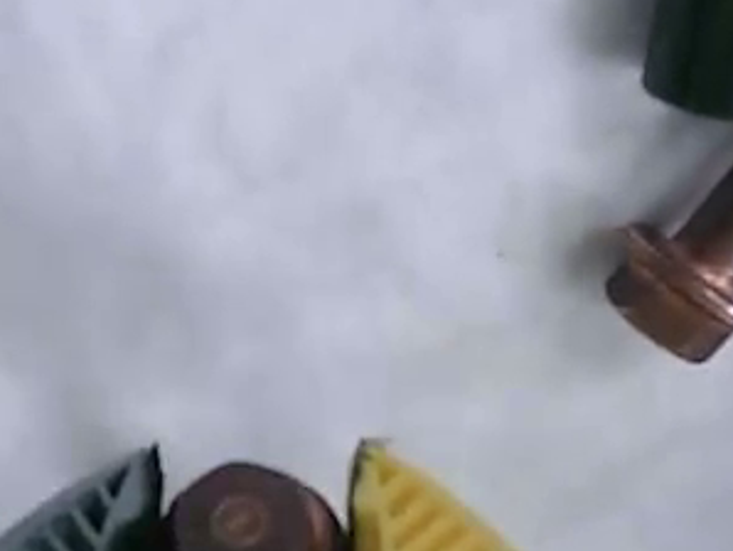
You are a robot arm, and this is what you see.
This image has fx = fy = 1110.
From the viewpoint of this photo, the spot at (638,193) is 14.3 cm away.
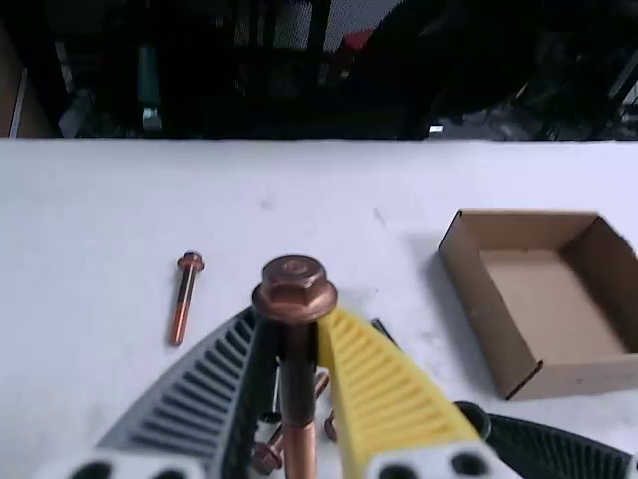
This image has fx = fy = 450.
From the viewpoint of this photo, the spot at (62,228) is 36.3 cm away.
